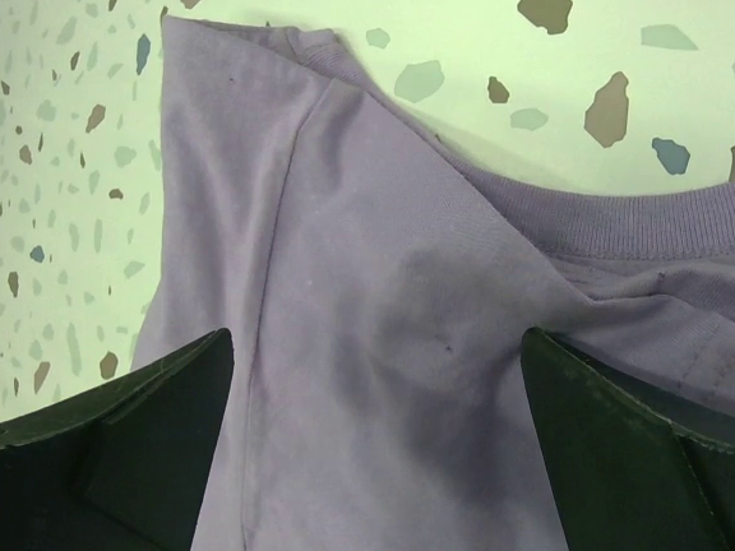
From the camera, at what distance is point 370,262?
0.575 ft

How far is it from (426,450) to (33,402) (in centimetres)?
28.9

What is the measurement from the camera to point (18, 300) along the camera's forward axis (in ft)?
1.132

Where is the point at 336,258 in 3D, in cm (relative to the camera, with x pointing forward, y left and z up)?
(18.5, 1.1, 0.6)

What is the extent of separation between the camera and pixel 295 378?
0.643ft

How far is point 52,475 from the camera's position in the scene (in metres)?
0.068

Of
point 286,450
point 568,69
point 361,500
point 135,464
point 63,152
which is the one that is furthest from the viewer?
point 63,152

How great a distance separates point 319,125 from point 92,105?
0.189 meters

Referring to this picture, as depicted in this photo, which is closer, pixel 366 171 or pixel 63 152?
pixel 366 171

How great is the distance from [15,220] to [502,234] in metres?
0.350

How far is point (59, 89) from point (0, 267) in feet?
0.448

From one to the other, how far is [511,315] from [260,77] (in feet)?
0.432

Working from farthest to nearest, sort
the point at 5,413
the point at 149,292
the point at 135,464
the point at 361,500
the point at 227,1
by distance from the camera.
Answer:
the point at 5,413 > the point at 149,292 > the point at 227,1 > the point at 361,500 > the point at 135,464

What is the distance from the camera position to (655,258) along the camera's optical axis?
12.9 centimetres

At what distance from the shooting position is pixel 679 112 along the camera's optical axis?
131 millimetres

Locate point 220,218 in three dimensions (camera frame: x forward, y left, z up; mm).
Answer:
(211, 61, 24)

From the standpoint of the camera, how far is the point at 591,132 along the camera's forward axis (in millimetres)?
143

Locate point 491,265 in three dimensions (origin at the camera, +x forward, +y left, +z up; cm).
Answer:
(14.6, -3.6, 0.3)

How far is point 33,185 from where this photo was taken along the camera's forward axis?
0.337 m

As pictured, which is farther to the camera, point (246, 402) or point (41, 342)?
point (41, 342)

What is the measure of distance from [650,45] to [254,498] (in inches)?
8.27

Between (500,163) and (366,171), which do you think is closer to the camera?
(500,163)

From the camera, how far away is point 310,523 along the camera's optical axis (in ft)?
0.621
